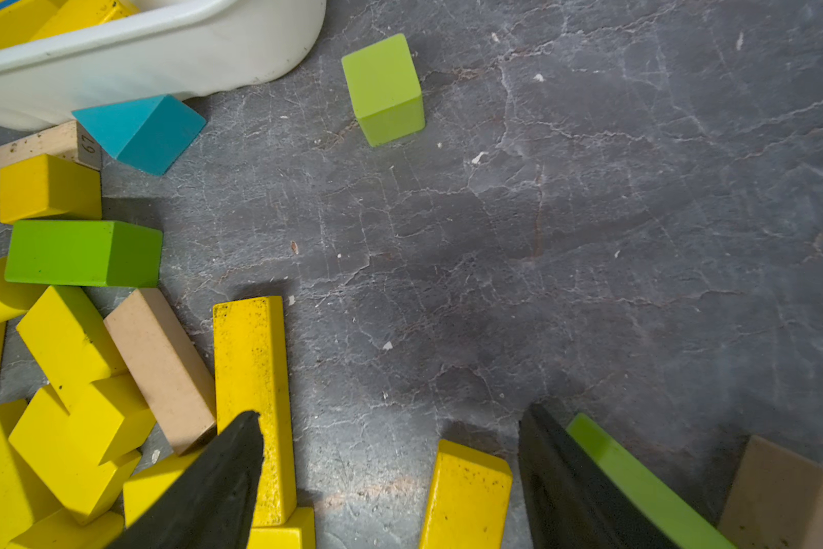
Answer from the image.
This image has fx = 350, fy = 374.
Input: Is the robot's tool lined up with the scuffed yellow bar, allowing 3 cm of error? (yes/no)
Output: No.
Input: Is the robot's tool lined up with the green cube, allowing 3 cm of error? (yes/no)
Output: No.
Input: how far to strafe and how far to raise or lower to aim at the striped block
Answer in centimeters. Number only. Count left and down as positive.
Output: 21.8, -11.4
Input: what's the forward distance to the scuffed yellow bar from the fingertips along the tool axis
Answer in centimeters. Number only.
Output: 1.7
